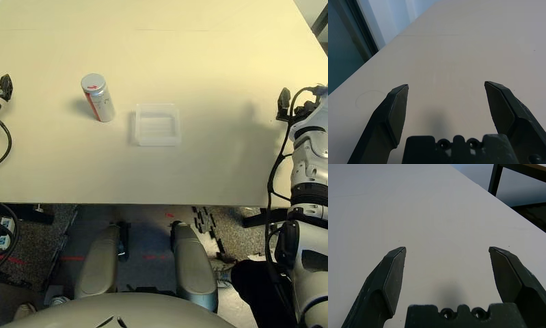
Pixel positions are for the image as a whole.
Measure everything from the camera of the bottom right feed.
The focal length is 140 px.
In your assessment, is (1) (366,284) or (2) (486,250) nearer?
(1) (366,284)

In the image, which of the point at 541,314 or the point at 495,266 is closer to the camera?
the point at 541,314

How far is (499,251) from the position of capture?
0.108m

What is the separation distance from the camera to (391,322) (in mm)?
148

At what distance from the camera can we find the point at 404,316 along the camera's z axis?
0.501ft

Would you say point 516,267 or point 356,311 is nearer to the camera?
point 356,311

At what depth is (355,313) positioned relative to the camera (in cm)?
6.3

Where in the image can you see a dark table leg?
(495, 175)

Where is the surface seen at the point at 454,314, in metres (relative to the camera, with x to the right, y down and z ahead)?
(0.007, 0.029, 0.061)

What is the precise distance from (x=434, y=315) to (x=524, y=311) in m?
0.057

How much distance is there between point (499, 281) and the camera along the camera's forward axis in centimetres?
10.6

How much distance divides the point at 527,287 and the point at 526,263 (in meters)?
0.154

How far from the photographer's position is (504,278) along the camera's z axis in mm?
99

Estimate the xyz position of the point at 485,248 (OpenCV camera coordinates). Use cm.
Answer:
(7.8, 0.5, 23.0)

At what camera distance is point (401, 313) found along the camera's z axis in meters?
0.155

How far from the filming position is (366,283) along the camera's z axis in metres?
0.076

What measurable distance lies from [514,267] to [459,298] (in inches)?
3.68
